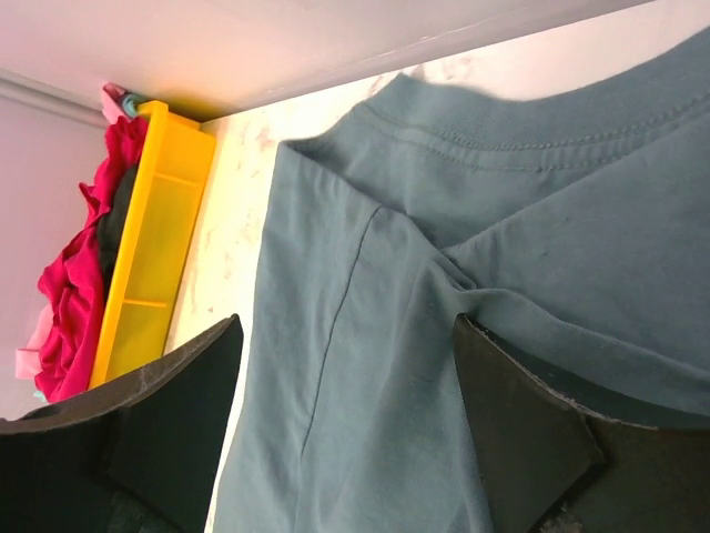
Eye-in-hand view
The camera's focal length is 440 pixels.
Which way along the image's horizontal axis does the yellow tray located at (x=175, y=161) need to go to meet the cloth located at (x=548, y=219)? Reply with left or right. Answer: right
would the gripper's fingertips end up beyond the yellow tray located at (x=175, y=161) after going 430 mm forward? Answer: Yep
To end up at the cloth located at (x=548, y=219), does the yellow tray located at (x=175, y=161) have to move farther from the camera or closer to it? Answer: closer
